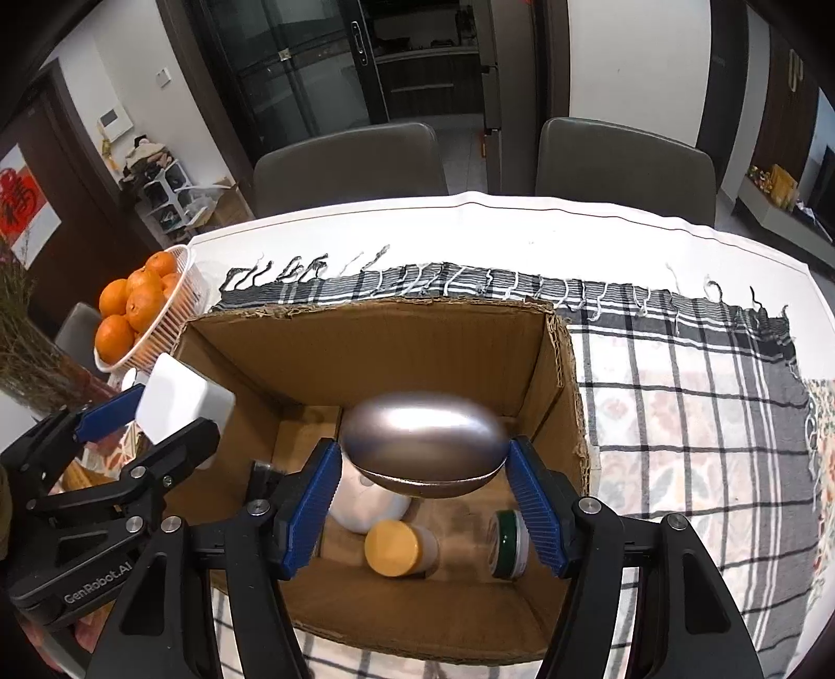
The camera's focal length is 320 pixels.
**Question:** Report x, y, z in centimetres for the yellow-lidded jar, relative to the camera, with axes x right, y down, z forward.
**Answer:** -1.4, 12.2, 18.2

